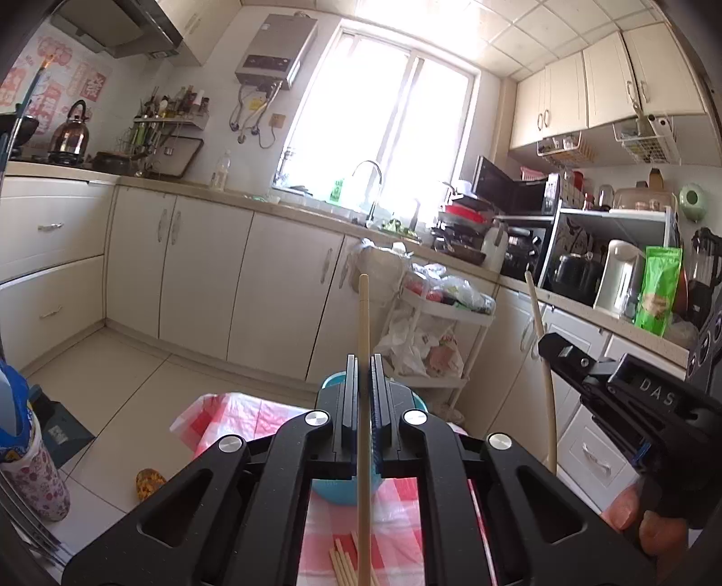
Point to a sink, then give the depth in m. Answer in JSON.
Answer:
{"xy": [370, 212], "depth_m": 1.463}

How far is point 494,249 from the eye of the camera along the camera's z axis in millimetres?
1272

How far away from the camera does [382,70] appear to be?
1.470 metres

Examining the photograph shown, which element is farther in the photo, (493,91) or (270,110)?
(493,91)

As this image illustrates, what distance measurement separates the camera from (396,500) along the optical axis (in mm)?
320

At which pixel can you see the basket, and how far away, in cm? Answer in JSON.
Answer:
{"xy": [332, 489], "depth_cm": 28.7}

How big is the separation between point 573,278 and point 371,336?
3.050 feet

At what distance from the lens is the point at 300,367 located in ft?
3.862

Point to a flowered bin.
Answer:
[27,478]

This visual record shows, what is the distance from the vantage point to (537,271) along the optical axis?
3.707 feet

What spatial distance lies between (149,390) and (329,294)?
85.6 centimetres

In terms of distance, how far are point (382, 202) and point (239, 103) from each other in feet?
3.634

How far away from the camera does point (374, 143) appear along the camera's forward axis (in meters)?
1.583

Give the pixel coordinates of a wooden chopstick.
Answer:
[363, 316]

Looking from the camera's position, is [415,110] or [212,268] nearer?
[212,268]

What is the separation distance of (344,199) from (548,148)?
49.77 inches

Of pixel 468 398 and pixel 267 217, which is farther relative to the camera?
pixel 468 398

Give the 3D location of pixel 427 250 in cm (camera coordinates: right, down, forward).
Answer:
(28.3, -17.5, 111.8)

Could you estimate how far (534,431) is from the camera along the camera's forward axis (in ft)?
2.453

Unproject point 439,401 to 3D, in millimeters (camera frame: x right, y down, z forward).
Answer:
(344, 464, 1094)

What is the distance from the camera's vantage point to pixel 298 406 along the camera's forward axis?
1114mm
